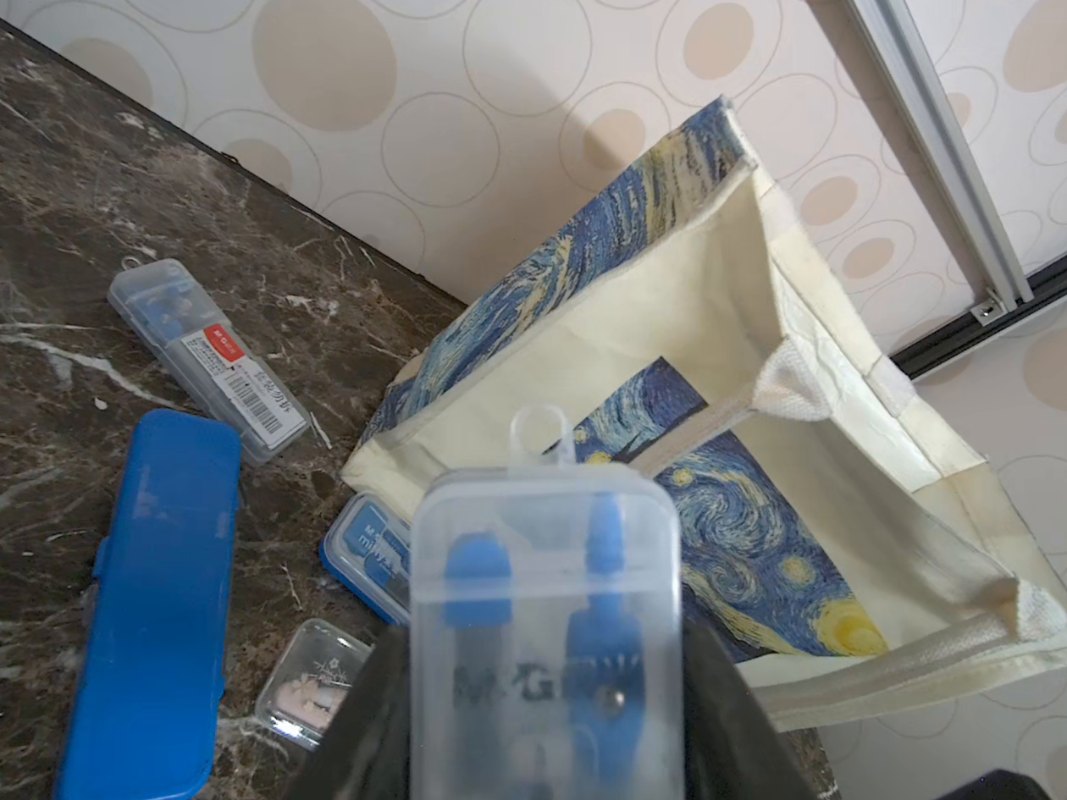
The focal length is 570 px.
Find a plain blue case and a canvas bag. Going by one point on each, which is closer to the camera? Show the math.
Plain blue case: at (139, 750), depth ≈ 21.7 cm
Canvas bag: at (879, 592), depth ≈ 31.9 cm
Depths: 21.7 < 31.9
Closer to the camera: plain blue case
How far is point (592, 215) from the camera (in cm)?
30.3
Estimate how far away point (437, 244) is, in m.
0.57
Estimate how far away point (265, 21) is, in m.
0.41
